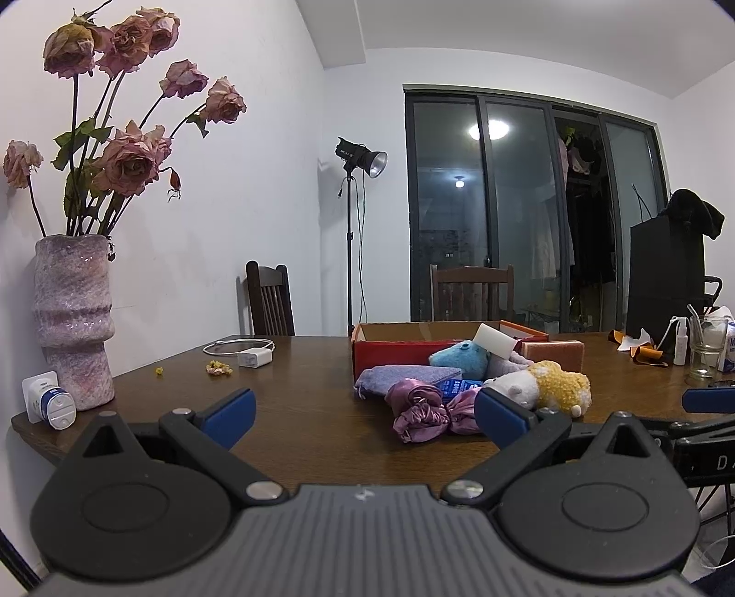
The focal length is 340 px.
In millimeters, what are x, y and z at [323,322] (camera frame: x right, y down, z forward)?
(-286, 102, 2318)

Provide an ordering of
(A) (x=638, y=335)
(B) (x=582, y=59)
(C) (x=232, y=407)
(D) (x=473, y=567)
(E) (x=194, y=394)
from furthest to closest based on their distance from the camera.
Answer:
(B) (x=582, y=59), (A) (x=638, y=335), (E) (x=194, y=394), (C) (x=232, y=407), (D) (x=473, y=567)

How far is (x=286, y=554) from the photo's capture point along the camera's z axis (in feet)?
0.139

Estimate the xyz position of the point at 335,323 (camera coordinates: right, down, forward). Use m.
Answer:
(-0.204, 0.111, 2.313)

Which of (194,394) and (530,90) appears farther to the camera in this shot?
(530,90)

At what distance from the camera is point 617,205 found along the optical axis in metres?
2.110

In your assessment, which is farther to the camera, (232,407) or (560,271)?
(560,271)

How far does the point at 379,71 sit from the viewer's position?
2.153 m

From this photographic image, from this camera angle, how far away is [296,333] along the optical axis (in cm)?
177.4

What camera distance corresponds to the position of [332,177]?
222.7cm

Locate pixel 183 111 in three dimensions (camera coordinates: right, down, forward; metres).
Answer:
(-0.468, -0.500, 0.685)

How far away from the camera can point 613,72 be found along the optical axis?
6.068 feet

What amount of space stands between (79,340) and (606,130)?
10.816 feet

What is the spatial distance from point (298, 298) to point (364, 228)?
2.425ft

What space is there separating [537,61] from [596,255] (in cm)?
167.9

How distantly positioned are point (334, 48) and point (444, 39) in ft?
2.731

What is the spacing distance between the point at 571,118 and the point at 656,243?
7.431 ft

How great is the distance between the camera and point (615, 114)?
1.979 meters

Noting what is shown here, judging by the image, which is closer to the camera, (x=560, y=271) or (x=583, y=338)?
(x=583, y=338)

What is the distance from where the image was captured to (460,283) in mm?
1579

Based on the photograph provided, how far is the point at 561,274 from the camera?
2238 millimetres

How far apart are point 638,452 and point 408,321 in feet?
7.303

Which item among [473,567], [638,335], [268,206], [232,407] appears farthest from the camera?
[268,206]
